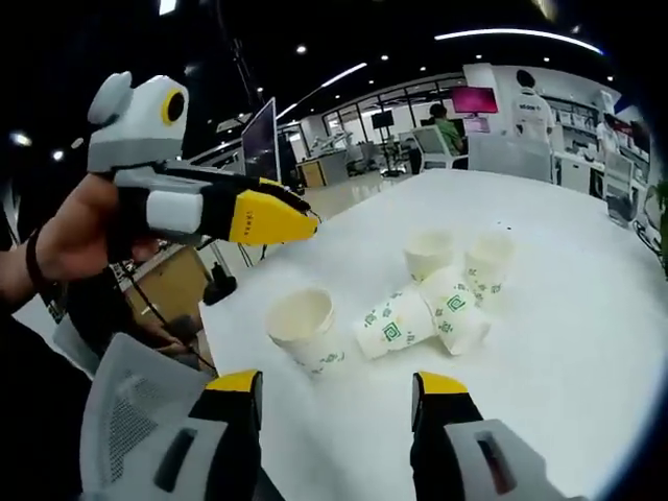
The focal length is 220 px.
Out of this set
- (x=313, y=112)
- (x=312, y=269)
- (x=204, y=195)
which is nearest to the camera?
(x=204, y=195)

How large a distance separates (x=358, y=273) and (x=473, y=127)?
287.6 cm

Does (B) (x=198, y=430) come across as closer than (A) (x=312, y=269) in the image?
Yes

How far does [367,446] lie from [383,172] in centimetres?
480.1

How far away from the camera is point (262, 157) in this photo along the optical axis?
1.735 feet

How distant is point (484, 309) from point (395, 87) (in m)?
5.530

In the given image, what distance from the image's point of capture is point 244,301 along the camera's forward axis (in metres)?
0.429

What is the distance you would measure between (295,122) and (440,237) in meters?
6.296

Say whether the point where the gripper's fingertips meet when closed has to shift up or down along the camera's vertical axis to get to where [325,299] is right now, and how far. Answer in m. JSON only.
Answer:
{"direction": "up", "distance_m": 0.023}

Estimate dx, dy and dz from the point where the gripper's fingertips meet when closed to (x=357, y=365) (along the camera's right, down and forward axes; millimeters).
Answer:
(14, 61, 115)

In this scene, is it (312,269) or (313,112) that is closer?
(312,269)

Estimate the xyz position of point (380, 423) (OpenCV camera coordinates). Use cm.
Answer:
(4.4, 15.3, 17.4)

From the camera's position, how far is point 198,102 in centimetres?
260.7

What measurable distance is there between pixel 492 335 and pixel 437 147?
2.045 meters

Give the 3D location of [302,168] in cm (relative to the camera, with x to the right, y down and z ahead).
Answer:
(-78.4, -231.7, 473.4)

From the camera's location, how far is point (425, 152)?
1889 mm

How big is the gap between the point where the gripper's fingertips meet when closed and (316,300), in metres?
0.110

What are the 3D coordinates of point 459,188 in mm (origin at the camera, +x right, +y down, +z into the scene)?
(442, -283, 659)

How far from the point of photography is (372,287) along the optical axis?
1.170ft

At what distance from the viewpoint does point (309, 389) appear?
228 millimetres

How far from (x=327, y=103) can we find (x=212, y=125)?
9.815 feet

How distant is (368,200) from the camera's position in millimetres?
759

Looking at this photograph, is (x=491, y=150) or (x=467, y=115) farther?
(x=467, y=115)

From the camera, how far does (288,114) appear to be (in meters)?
4.755

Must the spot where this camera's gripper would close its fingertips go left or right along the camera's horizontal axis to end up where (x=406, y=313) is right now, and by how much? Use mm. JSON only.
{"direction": "right", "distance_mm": 61}

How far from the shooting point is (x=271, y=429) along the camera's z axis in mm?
189

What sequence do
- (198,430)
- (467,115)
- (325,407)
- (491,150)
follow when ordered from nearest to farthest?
(198,430) → (325,407) → (491,150) → (467,115)
